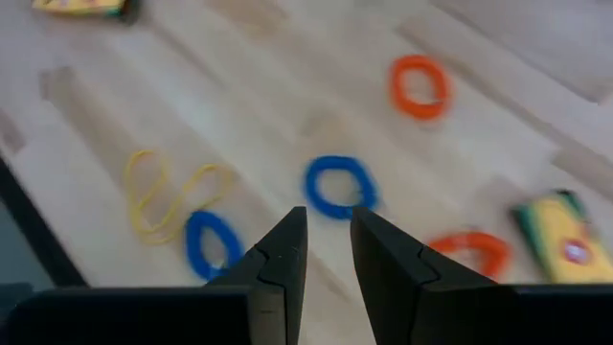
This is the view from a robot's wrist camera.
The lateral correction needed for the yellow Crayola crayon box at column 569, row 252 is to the right.
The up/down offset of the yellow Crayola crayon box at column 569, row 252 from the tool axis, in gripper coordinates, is 2.3 in down.
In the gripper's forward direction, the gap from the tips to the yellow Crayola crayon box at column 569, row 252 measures 2.6 in.
